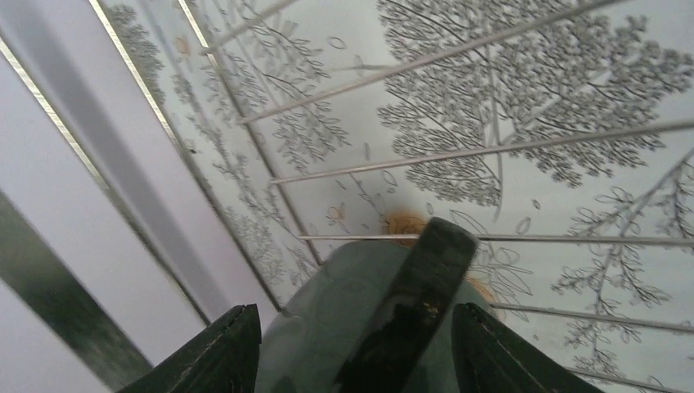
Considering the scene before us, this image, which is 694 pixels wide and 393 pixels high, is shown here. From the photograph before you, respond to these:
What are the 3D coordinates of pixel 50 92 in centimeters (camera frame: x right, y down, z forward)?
(-15.3, -5.3, 18.0)

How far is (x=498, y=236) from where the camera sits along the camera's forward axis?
0.470ft

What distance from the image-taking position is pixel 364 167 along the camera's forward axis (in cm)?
16.1

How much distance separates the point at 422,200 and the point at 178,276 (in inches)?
6.45

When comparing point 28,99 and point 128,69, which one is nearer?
point 28,99

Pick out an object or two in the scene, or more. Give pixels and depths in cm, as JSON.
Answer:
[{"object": "dark green-black mug", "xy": [315, 348], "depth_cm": 10.4}]

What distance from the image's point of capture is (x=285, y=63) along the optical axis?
0.153m

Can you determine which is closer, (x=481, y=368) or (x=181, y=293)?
(x=481, y=368)

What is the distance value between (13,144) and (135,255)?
7.9 cm

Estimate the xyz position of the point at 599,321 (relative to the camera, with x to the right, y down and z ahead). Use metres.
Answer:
(0.100, 0.050, 0.140)

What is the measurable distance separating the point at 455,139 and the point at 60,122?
198 millimetres

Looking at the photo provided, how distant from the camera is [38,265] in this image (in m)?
0.107

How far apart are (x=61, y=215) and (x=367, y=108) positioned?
0.167 m

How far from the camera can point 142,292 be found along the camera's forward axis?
0.207 metres

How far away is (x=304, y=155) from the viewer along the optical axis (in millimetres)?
176

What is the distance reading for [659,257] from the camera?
116mm

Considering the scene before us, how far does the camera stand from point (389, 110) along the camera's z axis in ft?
0.455

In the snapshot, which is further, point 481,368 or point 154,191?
point 154,191
